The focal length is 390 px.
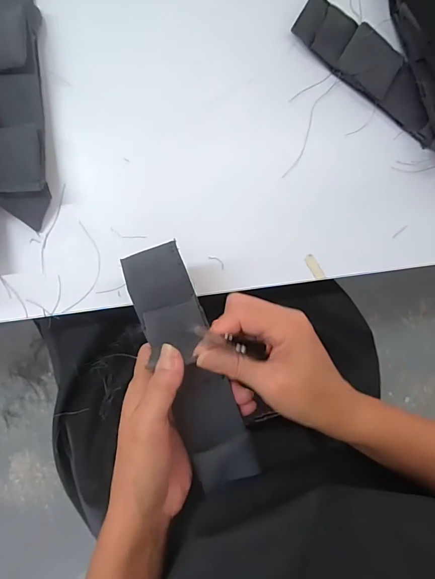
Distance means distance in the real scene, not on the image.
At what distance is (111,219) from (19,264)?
87mm

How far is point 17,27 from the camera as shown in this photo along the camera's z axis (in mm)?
291

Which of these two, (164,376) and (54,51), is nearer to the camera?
(164,376)

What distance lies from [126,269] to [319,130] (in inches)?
8.78

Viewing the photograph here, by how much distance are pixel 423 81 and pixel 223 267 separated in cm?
24.6

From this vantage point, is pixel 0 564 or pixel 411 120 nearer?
pixel 411 120

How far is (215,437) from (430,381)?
123.1 cm

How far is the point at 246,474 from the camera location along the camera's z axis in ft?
0.907

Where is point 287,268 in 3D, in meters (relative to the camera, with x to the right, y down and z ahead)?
(0.066, -0.020, 0.364)

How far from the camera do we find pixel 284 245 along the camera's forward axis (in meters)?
0.364

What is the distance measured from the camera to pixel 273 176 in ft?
1.168

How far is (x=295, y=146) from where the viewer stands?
35.7 centimetres

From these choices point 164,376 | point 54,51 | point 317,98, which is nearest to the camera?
point 164,376

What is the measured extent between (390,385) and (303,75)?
1.178 metres

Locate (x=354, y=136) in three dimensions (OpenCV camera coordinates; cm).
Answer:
(12.8, -14.3, 36.2)

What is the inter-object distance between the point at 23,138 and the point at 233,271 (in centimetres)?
20.1

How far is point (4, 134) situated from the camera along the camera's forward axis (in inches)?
11.75

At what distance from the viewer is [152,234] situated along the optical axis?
1.128 feet

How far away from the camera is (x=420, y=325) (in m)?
1.262

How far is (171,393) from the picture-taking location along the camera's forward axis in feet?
0.804

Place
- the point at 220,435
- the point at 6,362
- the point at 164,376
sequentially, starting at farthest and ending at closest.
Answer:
the point at 6,362 > the point at 220,435 > the point at 164,376

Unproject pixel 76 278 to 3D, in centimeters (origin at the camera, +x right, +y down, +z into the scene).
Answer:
(-12.3, -1.0, 33.6)

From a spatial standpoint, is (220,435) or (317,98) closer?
(220,435)
